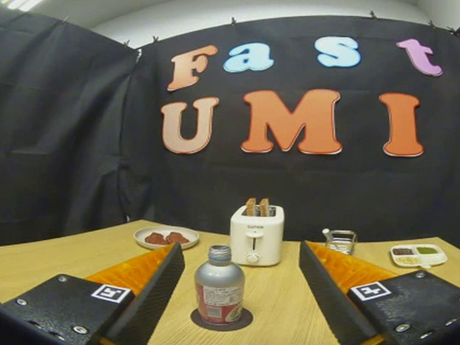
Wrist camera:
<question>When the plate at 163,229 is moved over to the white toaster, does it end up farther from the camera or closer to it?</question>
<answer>closer</answer>
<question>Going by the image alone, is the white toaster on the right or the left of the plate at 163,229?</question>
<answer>right</answer>
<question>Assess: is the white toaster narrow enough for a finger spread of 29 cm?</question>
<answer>yes</answer>
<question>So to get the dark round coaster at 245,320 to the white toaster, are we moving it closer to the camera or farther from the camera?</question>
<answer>farther</answer>
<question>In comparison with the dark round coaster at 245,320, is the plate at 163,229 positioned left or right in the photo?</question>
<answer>left</answer>
